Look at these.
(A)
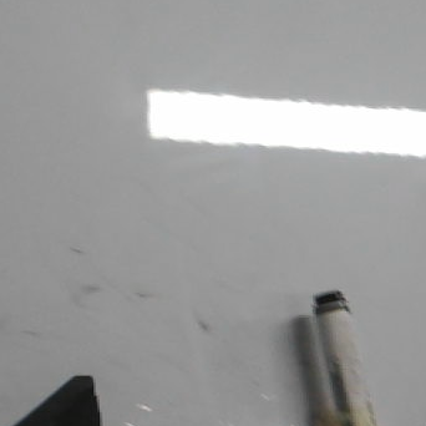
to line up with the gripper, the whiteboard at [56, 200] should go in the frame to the right.
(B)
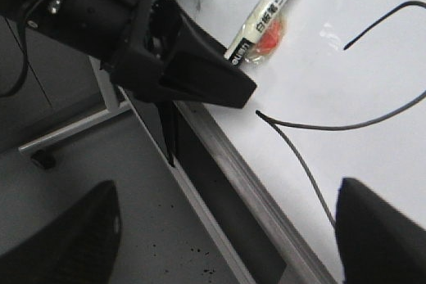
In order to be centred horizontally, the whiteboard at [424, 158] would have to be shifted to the left.
